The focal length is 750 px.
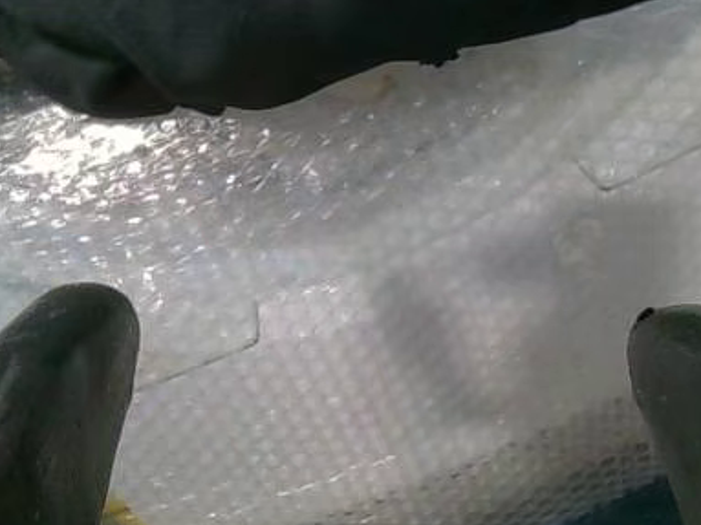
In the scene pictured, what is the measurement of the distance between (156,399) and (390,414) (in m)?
0.095

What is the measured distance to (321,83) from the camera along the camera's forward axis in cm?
20.6

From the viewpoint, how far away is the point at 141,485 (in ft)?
1.015

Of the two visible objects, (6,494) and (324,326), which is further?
(324,326)

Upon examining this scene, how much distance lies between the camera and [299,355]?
287 mm

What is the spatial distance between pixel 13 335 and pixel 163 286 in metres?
0.192

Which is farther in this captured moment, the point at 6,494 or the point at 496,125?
the point at 496,125

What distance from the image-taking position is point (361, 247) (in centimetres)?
27.2

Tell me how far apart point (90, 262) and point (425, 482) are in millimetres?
175

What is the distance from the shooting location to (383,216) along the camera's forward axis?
26.8 cm

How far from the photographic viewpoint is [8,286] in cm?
26.0

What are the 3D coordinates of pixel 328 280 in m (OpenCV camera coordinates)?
(-0.008, 0.007, 0.276)

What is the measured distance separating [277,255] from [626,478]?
218mm

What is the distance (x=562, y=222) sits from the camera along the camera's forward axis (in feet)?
0.926

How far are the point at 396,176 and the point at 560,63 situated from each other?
7.0 cm

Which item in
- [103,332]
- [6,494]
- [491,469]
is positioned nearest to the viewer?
[6,494]

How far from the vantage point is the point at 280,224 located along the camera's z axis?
264 millimetres

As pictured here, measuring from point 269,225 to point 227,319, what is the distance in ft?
0.132

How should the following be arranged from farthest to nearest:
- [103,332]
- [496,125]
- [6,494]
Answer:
[496,125]
[103,332]
[6,494]

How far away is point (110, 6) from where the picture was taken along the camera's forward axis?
19.2 cm

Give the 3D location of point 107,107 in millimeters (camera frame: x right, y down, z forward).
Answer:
(-76, -48, 227)

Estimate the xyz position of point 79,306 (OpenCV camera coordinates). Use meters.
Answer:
(-0.032, 0.005, 0.087)

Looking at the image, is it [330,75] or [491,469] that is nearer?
[330,75]
